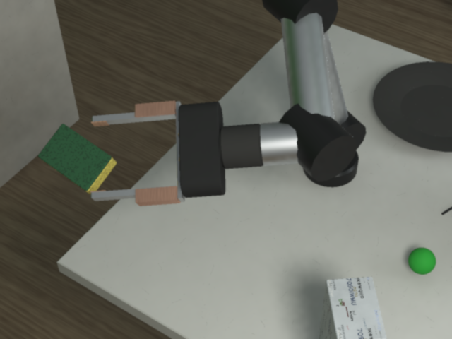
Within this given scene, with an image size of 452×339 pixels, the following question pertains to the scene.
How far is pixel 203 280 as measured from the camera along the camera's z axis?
1.25 m

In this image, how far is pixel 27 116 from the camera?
2.35 meters

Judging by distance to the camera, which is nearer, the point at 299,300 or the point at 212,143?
the point at 212,143

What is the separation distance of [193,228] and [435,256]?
40.0 centimetres

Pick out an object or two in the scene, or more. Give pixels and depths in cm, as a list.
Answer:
- ball (421, 260): 122.5 cm

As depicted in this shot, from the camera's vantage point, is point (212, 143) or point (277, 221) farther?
point (277, 221)

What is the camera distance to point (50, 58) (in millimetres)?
2332

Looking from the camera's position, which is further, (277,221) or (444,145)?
(444,145)

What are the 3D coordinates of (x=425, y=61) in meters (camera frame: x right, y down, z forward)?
(0.401, -0.217, 1.589)

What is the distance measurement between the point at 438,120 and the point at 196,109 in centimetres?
62.6

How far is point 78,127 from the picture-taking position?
2.56 m

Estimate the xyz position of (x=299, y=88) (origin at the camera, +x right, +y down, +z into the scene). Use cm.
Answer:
(9.7, -10.6, 103.6)

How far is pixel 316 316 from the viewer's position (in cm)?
120.5

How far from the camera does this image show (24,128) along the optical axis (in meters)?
2.36

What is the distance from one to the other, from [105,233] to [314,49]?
0.50 m

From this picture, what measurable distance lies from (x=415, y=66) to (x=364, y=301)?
0.71 meters

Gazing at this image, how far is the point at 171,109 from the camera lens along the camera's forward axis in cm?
106.7

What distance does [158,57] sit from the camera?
2795mm
